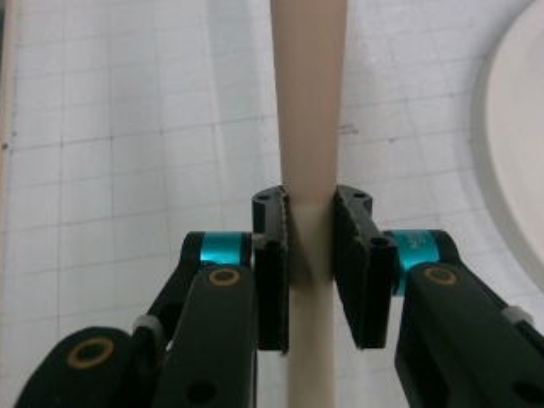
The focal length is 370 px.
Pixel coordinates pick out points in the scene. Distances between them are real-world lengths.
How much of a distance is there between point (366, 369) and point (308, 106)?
114 millimetres

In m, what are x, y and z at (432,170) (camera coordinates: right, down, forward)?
(0.074, -0.015, 0.171)

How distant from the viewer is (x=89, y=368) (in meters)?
0.051

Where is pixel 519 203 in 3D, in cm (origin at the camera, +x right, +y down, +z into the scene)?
(10.5, 0.0, 15.6)

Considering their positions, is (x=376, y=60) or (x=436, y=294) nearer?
(x=436, y=294)

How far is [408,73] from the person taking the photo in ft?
0.612

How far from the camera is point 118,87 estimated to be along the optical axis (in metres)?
0.183

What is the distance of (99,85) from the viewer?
0.600 ft

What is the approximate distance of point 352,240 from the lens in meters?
0.082

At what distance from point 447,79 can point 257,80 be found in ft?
0.315

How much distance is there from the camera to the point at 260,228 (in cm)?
9.2

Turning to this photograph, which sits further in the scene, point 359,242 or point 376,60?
point 376,60

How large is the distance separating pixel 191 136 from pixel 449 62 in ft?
0.448

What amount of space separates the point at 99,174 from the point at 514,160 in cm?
18.6

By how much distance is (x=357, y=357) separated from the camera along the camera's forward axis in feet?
0.480

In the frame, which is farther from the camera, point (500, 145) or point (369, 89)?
point (369, 89)

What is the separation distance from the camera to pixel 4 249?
15.9 cm

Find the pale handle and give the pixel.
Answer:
(310, 128)
